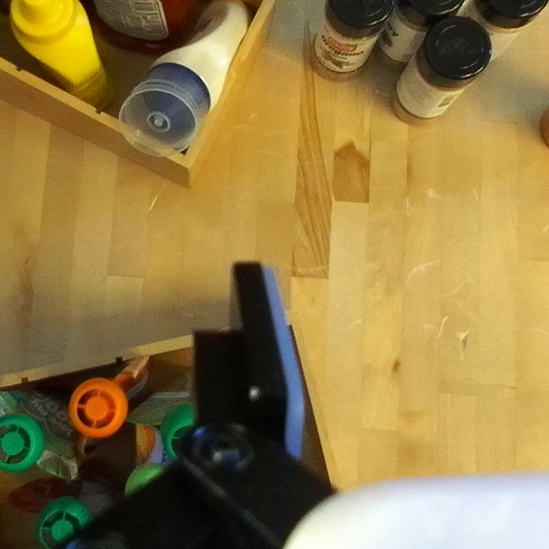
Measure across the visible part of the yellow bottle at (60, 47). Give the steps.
Real size ≈ 4.0 cm
Opposite edges: (42, 63), (89, 22)
Size in the image = sqrt((89 - 42)^2 + (63 - 22)^2) = 62 px
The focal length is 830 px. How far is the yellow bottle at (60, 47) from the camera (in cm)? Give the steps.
Depth = focal length * real size / size in the image = 830 * 4.0 / 62 = 53.5 cm
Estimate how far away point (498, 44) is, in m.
0.653
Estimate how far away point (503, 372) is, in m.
0.614
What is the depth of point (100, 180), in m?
0.654
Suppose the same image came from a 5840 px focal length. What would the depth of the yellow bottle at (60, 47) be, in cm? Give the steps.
Depth = focal length * real size / size in the image = 5840 * 4.0 / 62 = 376.8 cm
